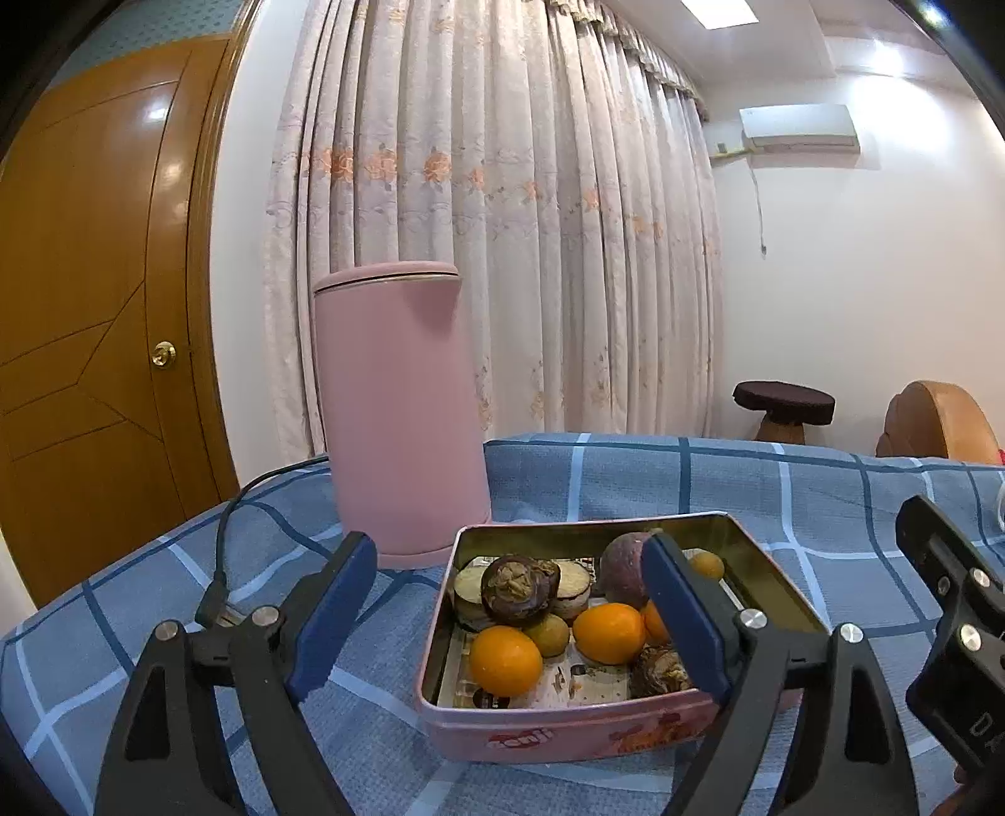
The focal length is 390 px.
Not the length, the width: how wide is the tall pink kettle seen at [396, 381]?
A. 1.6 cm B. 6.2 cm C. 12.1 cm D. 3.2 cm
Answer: C
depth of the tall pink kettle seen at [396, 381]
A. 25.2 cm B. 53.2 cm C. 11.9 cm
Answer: A
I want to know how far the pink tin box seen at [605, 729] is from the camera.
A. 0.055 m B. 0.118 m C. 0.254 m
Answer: B
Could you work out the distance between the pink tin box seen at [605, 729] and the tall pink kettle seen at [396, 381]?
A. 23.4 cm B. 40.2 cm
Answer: A
